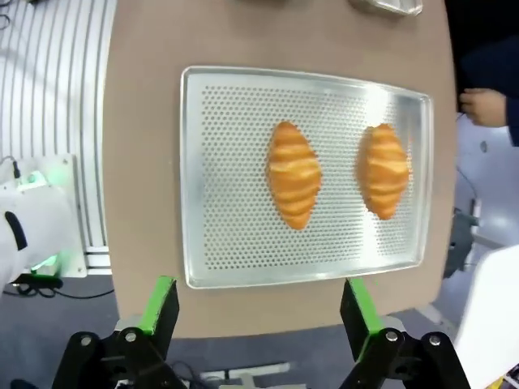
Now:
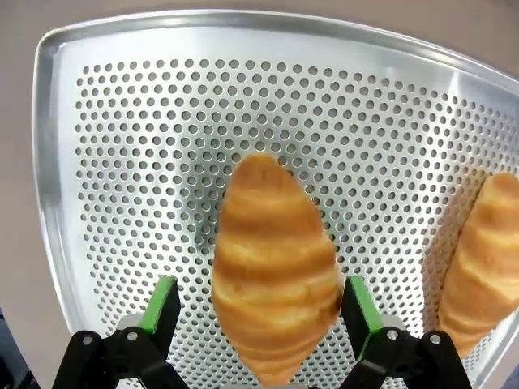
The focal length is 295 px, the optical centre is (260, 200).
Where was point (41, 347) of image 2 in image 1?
[140, 262]
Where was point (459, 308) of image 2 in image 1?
[374, 181]
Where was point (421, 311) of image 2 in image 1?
[360, 194]
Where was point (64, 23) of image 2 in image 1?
[190, 64]
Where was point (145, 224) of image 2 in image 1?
[236, 155]
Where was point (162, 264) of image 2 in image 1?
[242, 174]
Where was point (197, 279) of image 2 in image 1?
[258, 180]
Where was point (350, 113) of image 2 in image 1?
[313, 107]
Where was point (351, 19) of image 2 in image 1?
[311, 71]
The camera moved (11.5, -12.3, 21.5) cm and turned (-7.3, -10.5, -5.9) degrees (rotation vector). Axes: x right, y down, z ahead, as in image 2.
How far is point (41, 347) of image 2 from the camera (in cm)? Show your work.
Same point in image 1: (140, 262)
Lens distortion: too large to triangulate
Estimated depth ≈ 20.7 cm
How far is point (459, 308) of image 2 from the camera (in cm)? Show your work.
Same point in image 1: (374, 181)
Lens distortion: too large to triangulate
Estimated depth ≈ 14.8 cm
